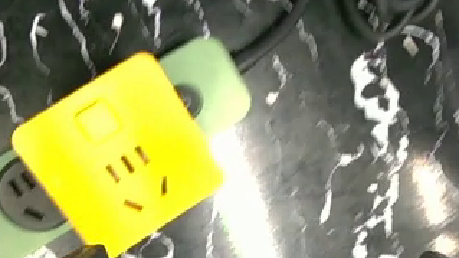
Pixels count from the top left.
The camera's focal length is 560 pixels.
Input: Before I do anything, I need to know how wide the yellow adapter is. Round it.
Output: 2 in
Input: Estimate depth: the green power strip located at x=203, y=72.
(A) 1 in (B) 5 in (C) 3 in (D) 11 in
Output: (D) 11 in
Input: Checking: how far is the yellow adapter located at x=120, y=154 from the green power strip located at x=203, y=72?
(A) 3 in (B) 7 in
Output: (A) 3 in
